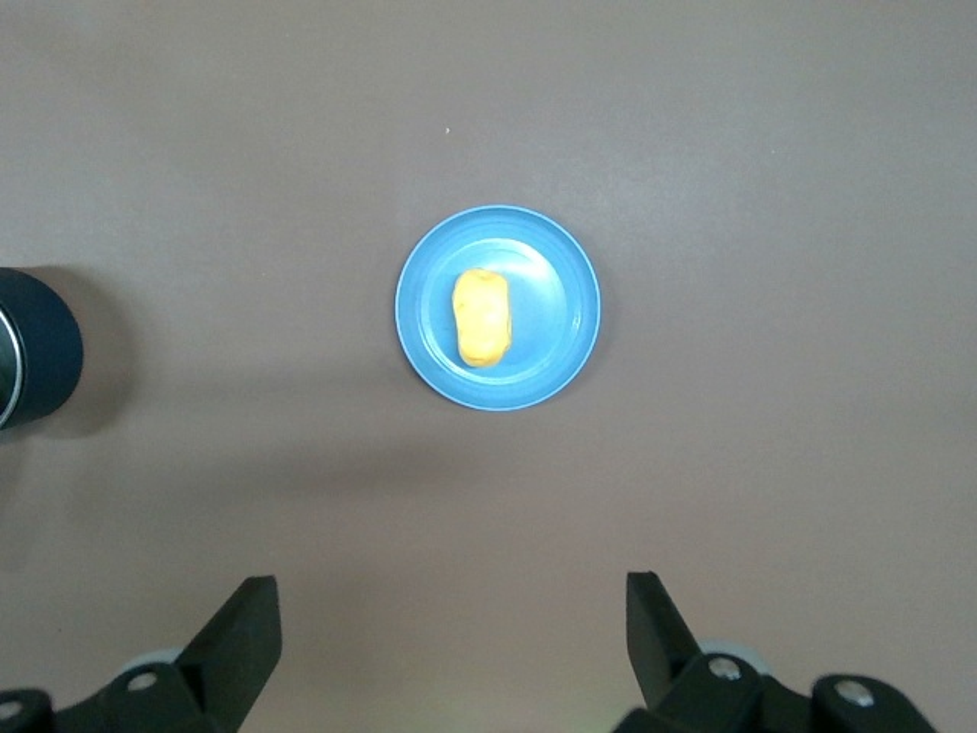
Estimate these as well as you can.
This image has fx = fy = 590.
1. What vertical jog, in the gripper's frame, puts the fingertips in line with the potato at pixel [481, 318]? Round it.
up by 0.06m
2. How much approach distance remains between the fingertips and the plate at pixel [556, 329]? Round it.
approx. 0.43m
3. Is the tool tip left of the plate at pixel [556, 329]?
yes
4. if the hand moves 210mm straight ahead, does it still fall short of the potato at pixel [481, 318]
yes
